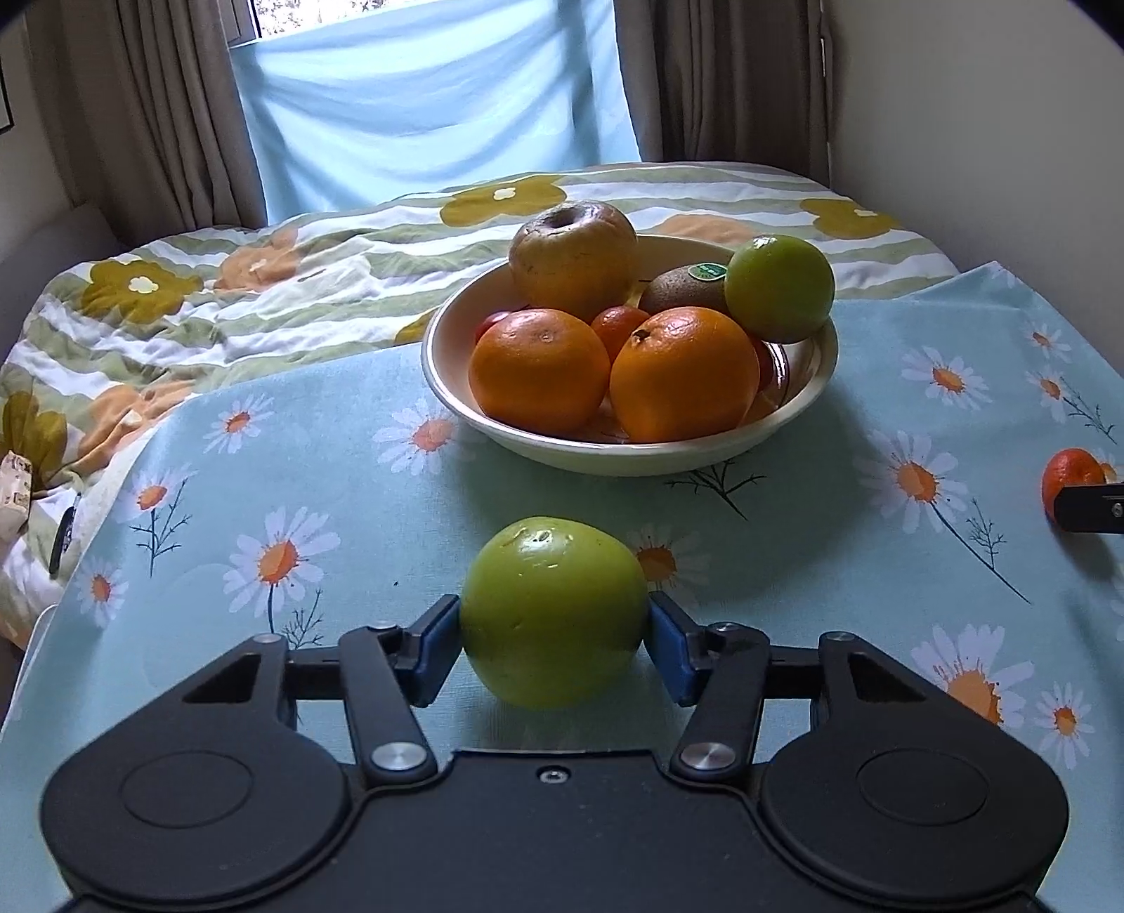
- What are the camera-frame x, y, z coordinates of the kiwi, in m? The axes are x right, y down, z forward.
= (0.064, -0.097, 0.238)
